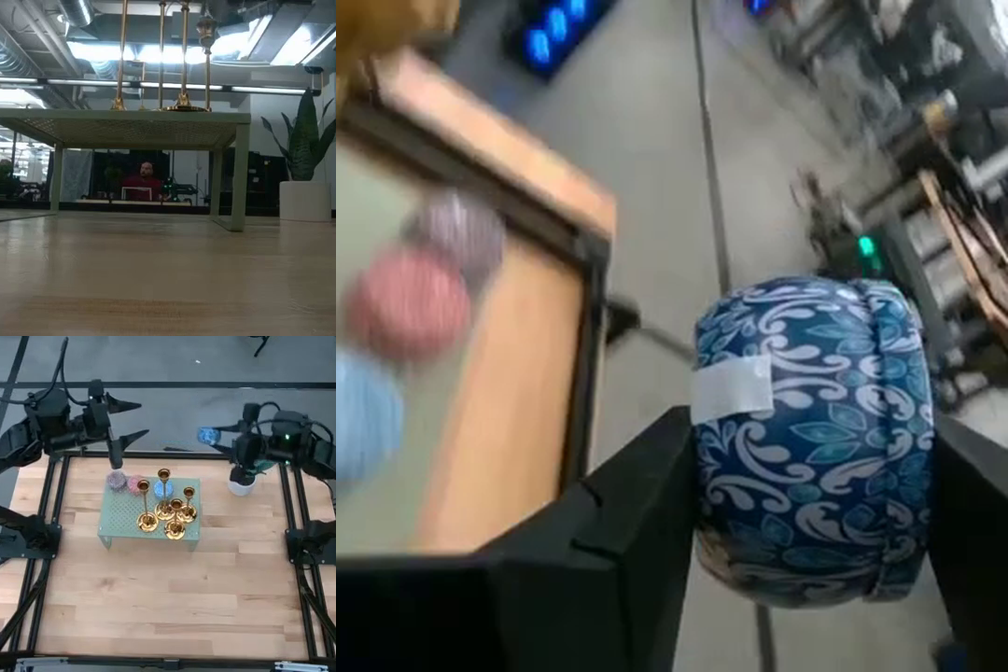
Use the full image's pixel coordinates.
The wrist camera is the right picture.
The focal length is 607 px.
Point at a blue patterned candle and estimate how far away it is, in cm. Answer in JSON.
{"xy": [810, 439], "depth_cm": 9.0}
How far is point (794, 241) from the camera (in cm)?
379.6
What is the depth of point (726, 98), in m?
4.22
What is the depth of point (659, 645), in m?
0.08
